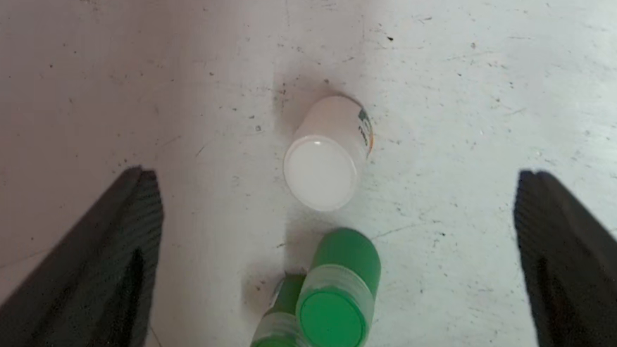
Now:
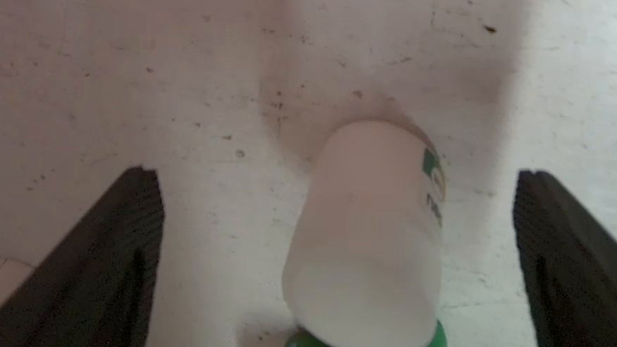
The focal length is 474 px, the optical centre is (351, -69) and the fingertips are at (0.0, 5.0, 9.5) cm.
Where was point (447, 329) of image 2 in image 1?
[380, 254]
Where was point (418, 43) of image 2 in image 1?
[357, 49]
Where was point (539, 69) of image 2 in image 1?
[415, 60]
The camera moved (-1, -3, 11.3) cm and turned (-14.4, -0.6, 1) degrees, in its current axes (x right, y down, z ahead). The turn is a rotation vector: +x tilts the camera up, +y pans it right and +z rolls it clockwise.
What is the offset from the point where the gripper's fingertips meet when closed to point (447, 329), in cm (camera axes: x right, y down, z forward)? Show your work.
Same point in image 1: (380, 254)
Lens distortion: small
With the camera's turn undone = (380, 254) rotated by (14.4, 0.6, -1) degrees = (385, 102)
Parallax in y = 102 − 329 = -227 px
Pixels from centre = 102 − (-69) = 171 px
Depth = (focal length × move down − pixels from centre × move ahead) / parallax = (474 × (-3) − 171 × 11.3) / (-227) = (-1422 − 1932.3) / (-227) = -3354.3 / (-227) = 14.8 cm
Right of the camera ≈ 3.0 cm
Down from the camera ≈ 11.7 cm
From the fingertips = (right, down, depth) − fingertips = (3.0, 11.7, 14.8) − (0.0, 5.0, 9.5) = (3.0, 6.7, 5.3) cm
If I closed now, would that point be between the fingertips? no
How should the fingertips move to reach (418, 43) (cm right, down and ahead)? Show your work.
Same point in image 1: (357, 49)
Lens distortion: small
With the camera's turn undone = (357, 49) rotated by (14.4, 0.6, -1) degrees = (363, -73)
Parallax in y = -73 − 43 = -116 px
Pixels from centre = -73 − (-69) = -4 px
Depth = (focal length × move down − pixels from centre × move ahead) / parallax = (474 × (-3) − (-4) × 11.3) / (-116) = (-1422 − (-45.2)) / (-116) = -1376.8 / (-116) = 11.9 cm
Right of the camera ≈ 1.7 cm
Down from the camera ≈ 2.6 cm
From the fingertips = (right, down, depth) − fingertips = (1.7, 2.6, 11.9) − (0.0, 5.0, 9.5) = (1.7, -2.4, 2.4) cm
If I closed now, would that point be between the fingertips? no
